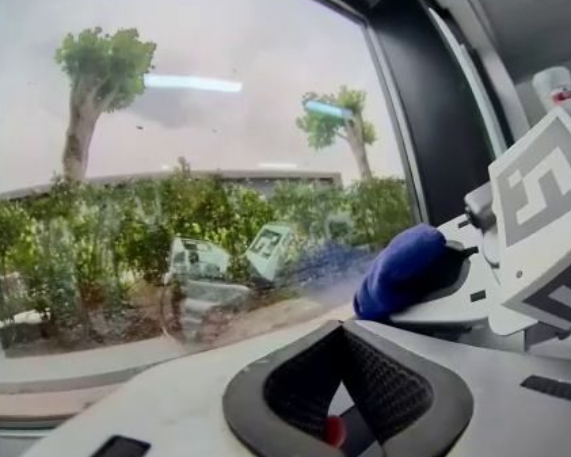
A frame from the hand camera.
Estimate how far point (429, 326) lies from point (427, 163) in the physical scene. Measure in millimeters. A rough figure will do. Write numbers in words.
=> Two hundred seventy-six millimetres.
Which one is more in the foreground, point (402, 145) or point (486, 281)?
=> Point (486, 281).
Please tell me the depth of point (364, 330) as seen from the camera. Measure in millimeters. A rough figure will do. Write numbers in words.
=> Ninety millimetres.
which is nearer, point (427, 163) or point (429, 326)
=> Point (429, 326).
